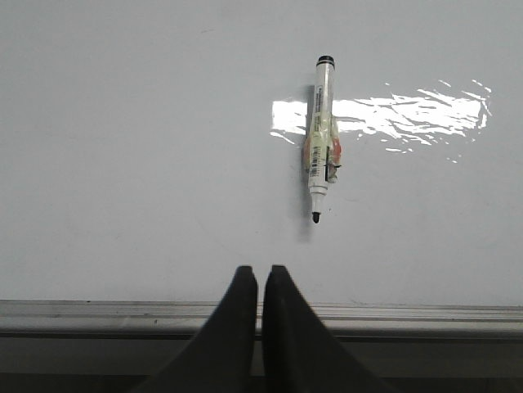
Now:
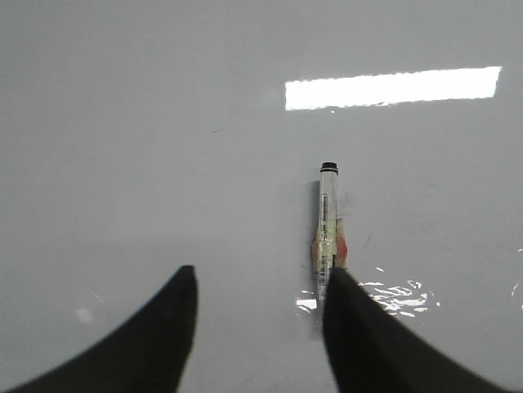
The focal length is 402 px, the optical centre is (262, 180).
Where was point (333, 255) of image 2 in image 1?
[327, 147]
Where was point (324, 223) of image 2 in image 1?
[319, 114]
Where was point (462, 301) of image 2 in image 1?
[464, 212]
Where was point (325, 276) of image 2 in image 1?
[317, 166]
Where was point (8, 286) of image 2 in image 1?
out of view
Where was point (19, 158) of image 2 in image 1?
out of view
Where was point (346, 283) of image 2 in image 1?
on the gripper
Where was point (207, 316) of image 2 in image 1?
[182, 213]
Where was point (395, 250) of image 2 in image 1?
[393, 156]
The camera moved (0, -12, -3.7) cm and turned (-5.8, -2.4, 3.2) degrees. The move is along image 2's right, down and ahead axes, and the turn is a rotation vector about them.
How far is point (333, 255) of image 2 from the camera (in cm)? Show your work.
Same point in image 1: (327, 147)
Lens distortion: small
Without the rotation = (327, 147) rotated by (5.8, 2.4, -3.2) degrees = (342, 101)
Parallax in y = 101 - 255 = -154 px
Pixels from centre = 101 - 180 = -79 px
Depth = (focal length × move down - pixels from centre × move ahead) / parallax = (402 × (-12) - (-79) × (-3.7)) / (-154) = (-4824 - 292.3) / (-154) = -5116.3 / (-154) = 33.2 cm
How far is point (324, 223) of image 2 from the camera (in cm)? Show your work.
Same point in image 1: (319, 114)
Lens distortion: small
Without the rotation = (319, 114) rotated by (5.8, 2.4, -3.2) degrees = (333, 67)
Parallax in y = 67 - 223 = -156 px
Pixels from centre = 67 - 180 = -113 px
Depth = (focal length × move down - pixels from centre × move ahead) / parallax = (402 × (-12) - (-113) × (-3.7)) / (-156) = (-4824 - 418.1) / (-156) = -5242.1 / (-156) = 33.6 cm
